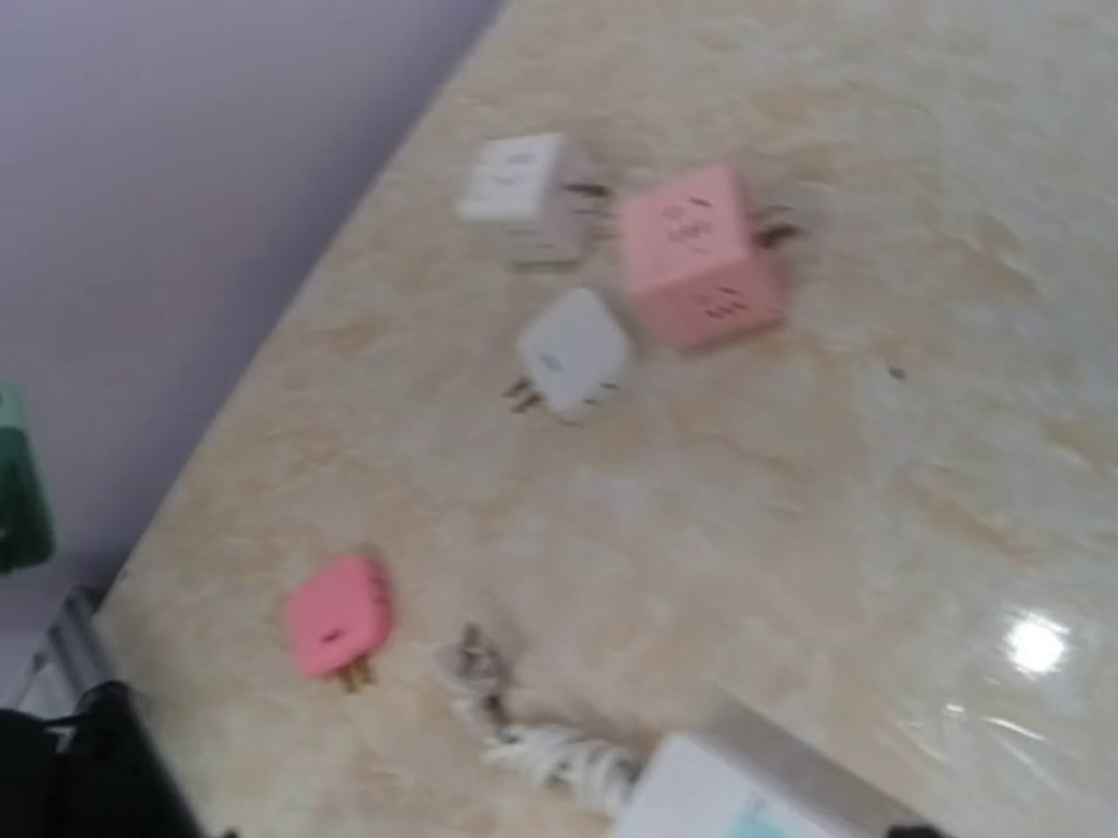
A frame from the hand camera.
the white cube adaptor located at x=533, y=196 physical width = 75 millimetres
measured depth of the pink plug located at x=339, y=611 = 480 millimetres
